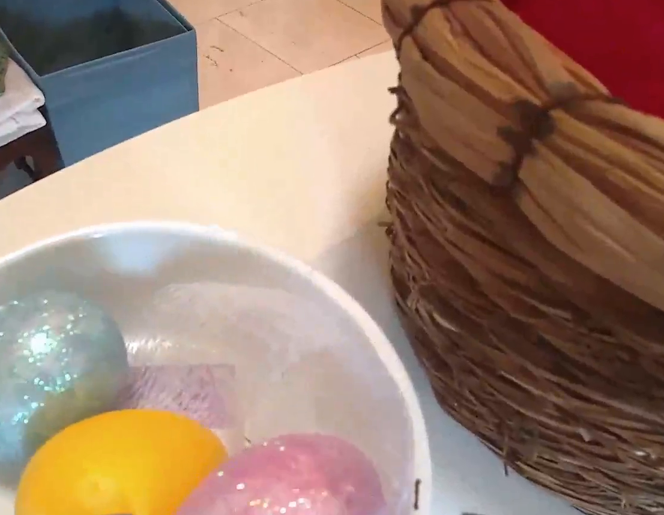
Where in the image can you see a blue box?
(101, 42)

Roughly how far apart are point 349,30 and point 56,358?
1.913m

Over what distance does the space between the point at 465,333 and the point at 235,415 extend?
71 millimetres

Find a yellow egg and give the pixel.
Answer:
[122, 473]

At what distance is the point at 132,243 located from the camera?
0.530ft

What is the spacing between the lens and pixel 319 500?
0.368 ft

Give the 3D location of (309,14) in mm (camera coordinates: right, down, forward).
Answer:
(-66, -780, 1940)

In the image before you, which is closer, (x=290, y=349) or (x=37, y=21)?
(x=290, y=349)

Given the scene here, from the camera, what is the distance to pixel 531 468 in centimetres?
17.1

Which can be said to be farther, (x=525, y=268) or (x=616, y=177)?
(x=525, y=268)

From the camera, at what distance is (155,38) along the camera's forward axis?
4.264ft

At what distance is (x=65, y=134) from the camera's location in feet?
3.610

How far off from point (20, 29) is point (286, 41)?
789 millimetres

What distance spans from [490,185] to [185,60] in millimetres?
1186

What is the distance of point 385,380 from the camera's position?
0.469 ft

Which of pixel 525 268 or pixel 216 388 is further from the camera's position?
pixel 216 388

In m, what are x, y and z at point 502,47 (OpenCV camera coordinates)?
(0.032, -0.039, 0.112)

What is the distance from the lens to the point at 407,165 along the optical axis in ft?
0.549

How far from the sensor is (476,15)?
0.395 feet

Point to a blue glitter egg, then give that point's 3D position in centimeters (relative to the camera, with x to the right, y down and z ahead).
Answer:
(34, 383), at (-7.2, 2.9, 13.3)
